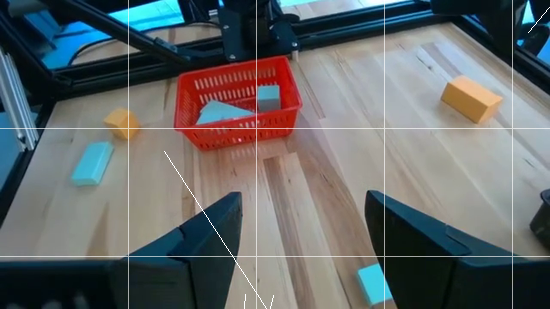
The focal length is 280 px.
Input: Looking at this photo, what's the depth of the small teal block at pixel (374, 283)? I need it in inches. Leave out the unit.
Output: 9.7
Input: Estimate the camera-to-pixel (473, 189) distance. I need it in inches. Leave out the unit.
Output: 12.2
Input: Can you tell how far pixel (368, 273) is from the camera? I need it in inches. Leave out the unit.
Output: 9.9
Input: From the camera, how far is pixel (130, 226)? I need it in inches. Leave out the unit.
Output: 12.3
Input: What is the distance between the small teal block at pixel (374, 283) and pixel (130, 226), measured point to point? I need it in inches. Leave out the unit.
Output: 10.4
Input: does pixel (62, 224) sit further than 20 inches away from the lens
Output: nope
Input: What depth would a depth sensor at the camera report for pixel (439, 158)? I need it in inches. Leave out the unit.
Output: 13.3
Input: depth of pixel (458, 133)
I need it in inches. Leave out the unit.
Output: 14.1
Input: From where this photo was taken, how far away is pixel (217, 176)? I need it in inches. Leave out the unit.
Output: 13.6
